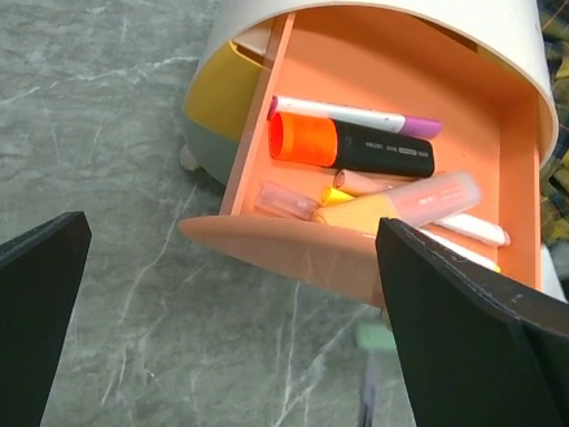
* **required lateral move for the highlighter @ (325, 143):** Right
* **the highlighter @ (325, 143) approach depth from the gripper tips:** 97 mm
